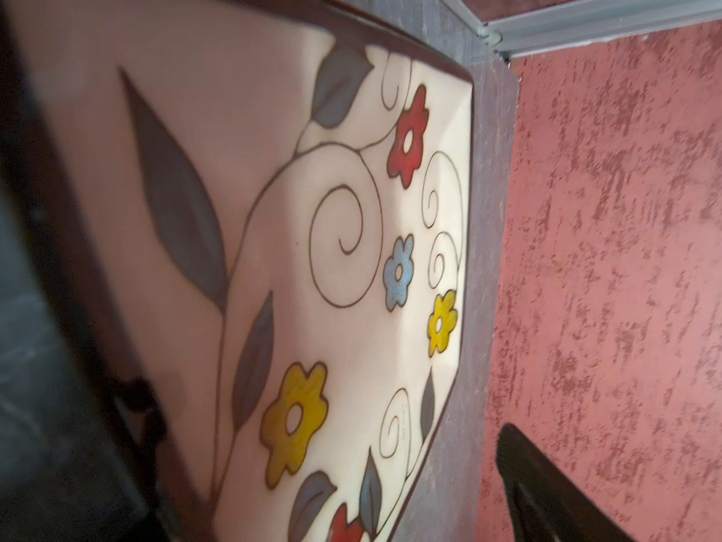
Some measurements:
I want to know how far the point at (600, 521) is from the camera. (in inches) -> 2.3
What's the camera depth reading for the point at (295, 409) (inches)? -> 4.2
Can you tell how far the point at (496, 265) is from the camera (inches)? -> 16.4
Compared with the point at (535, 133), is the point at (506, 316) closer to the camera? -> No.
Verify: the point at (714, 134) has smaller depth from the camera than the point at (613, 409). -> Yes.
